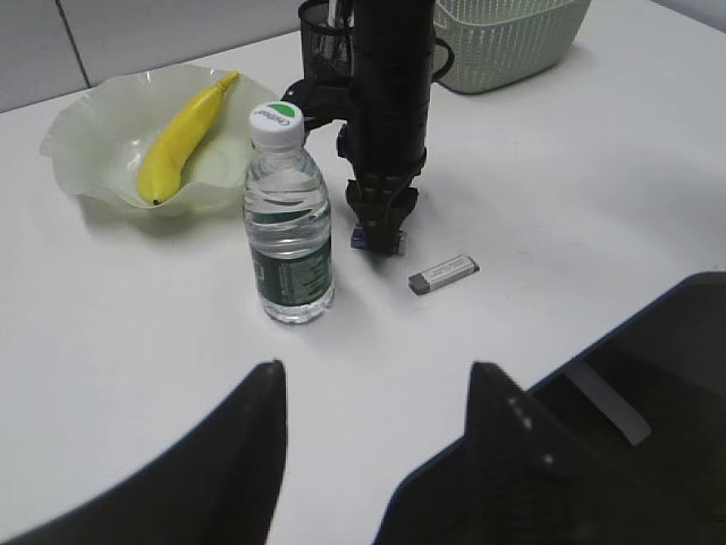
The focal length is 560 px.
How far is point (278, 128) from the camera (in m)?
0.322
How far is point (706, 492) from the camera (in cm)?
96.7
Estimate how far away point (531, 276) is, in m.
0.471
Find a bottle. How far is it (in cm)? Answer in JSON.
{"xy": [286, 193], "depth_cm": 34.4}
